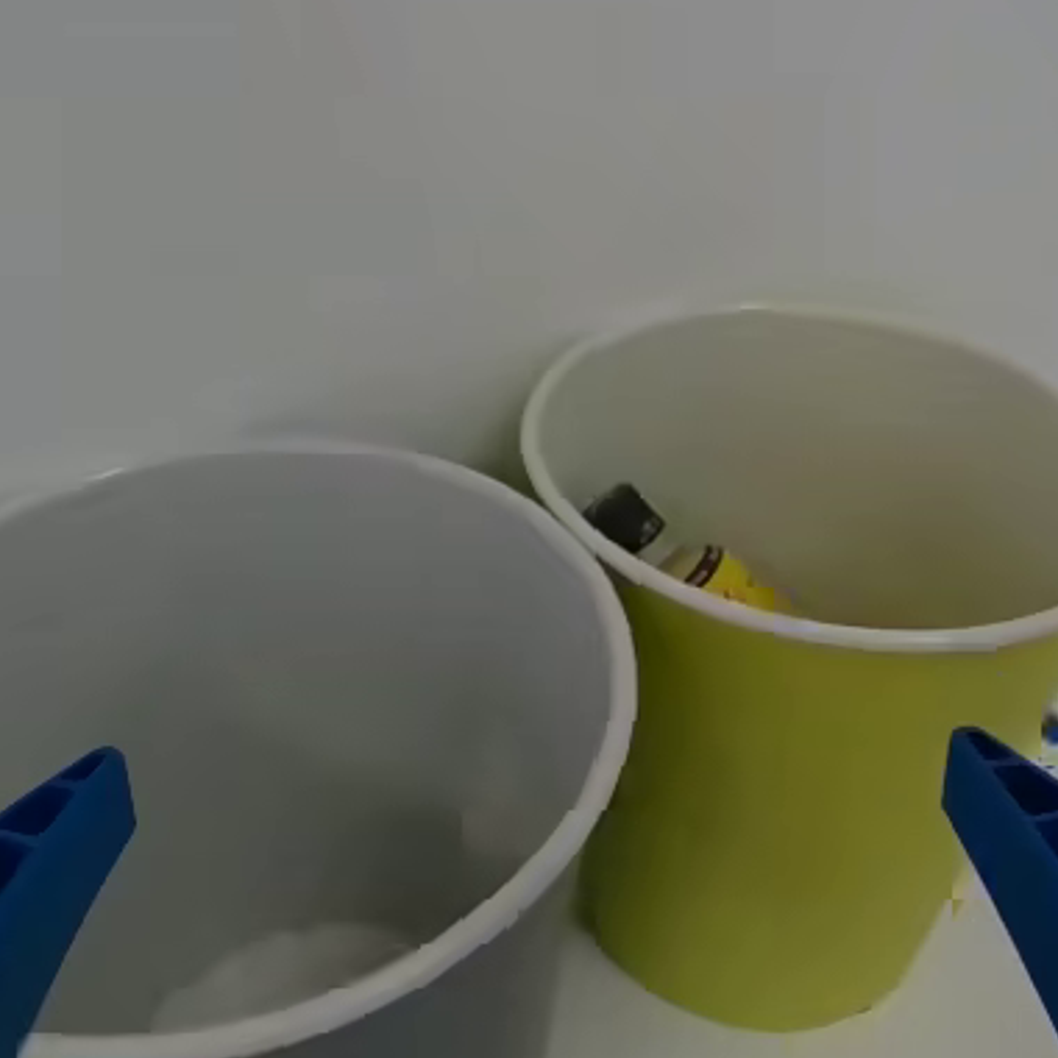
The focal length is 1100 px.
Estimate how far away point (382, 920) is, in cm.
45.2
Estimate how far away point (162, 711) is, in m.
0.381
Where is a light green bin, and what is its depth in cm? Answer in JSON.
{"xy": [831, 872], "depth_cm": 36.0}
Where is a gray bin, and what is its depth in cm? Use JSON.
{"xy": [302, 872], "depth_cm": 44.2}
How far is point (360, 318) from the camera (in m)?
0.375
